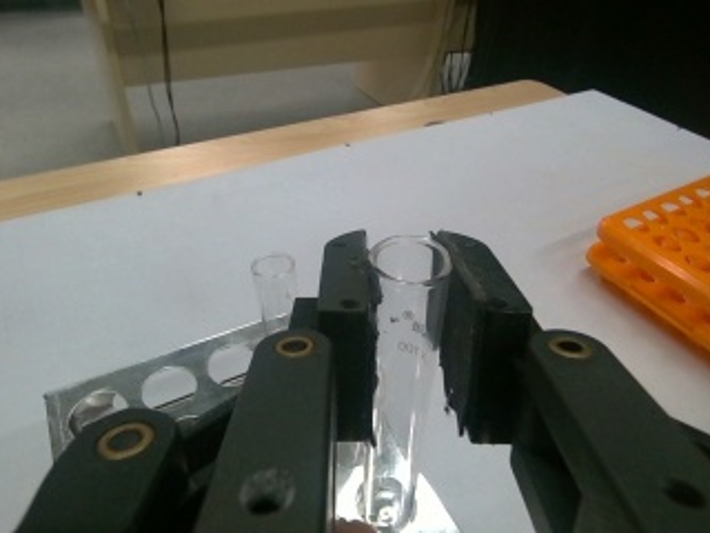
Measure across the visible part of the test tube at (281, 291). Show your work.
Physical span ≈ 1.4 cm
Endpoints: (257, 297), (296, 288)
Span in the image = √((296 - 257)² + (297 - 288)²) = 40 px
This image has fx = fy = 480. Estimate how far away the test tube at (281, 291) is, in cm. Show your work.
Depth = focal length · physical span / span in the image = 480 · 1.4 / 40 = 16.8 cm
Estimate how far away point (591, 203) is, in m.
0.43
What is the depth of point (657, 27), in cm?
108.5
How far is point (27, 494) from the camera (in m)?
0.21
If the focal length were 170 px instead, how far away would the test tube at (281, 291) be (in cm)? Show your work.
Depth = focal length · physical span / span in the image = 170 · 1.4 / 40 = 5.9 cm
